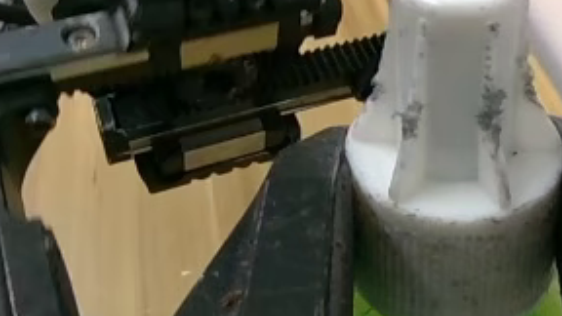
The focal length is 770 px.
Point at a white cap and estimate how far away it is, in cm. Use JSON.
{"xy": [451, 147], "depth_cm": 8.2}
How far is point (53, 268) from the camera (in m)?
0.113
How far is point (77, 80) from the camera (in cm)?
13.4
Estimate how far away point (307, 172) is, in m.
0.082
